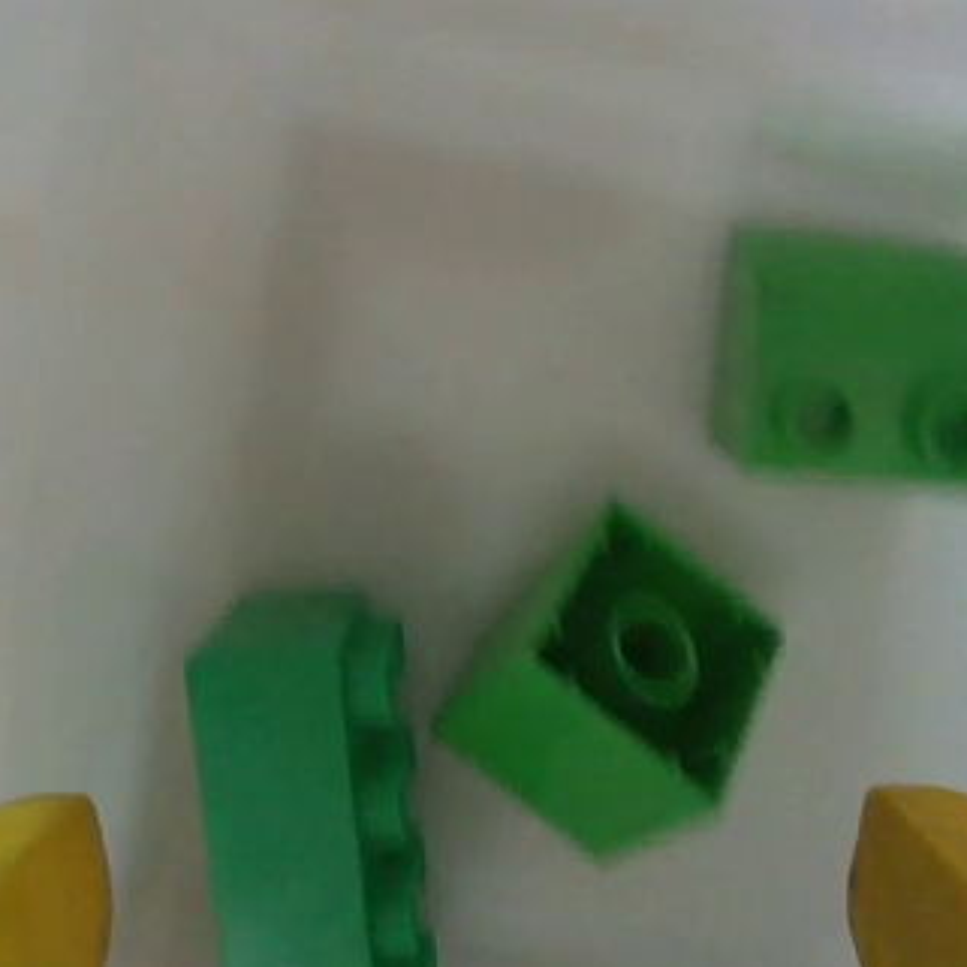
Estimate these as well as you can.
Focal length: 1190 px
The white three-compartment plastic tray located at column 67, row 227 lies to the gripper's left.
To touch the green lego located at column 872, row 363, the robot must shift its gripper 5 cm right, 2 cm up and 6 cm forward.
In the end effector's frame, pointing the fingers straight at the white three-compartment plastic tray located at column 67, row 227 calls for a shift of 3 cm left and 4 cm up.
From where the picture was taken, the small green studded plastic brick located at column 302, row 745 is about 15 cm away.
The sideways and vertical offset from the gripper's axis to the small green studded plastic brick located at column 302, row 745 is 2 cm left and 3 cm down.
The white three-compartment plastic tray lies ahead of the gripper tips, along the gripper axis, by 3 cm.
